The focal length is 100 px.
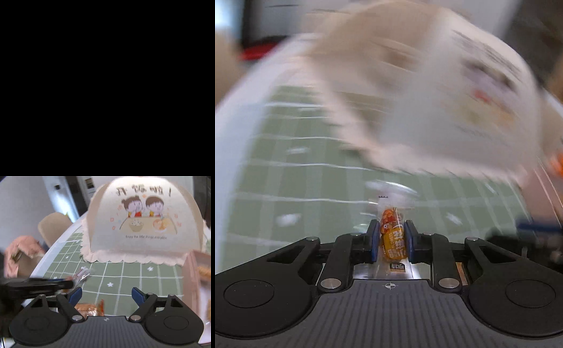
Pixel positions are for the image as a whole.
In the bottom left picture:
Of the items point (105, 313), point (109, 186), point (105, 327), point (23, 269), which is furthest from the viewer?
point (23, 269)

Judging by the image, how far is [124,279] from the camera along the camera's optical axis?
0.24m

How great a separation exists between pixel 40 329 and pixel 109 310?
0.575 ft

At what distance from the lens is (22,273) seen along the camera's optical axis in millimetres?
700

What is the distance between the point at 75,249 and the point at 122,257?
20.5 cm

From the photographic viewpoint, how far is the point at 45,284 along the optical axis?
0.464ft

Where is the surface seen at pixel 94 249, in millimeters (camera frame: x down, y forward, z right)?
(-42, 328, -37)

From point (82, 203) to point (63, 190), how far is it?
3.465 ft

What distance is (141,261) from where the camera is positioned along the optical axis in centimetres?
26.1

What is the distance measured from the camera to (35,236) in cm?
161.7

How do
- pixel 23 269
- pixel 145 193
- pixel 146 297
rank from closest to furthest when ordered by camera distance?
1. pixel 146 297
2. pixel 145 193
3. pixel 23 269

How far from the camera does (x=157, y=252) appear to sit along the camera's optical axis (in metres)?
0.25

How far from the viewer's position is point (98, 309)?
0.658 ft

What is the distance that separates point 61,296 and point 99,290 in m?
0.16

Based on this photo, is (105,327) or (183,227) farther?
(183,227)

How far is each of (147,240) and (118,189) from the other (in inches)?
7.28

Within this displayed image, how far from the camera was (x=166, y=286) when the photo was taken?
0.19 m

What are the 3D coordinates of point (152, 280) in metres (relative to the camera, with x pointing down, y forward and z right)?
(0.044, 0.214, 0.112)

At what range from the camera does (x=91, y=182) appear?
2.92 metres

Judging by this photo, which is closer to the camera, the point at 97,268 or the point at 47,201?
the point at 97,268

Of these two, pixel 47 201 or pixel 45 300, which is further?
pixel 47 201

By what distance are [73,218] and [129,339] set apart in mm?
3157

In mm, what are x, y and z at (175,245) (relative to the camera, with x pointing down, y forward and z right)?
(-48, 224, 193)
